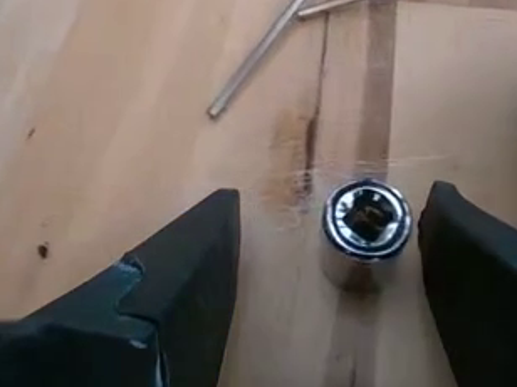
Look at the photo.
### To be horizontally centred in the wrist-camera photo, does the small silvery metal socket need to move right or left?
Left

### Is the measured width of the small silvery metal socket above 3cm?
No

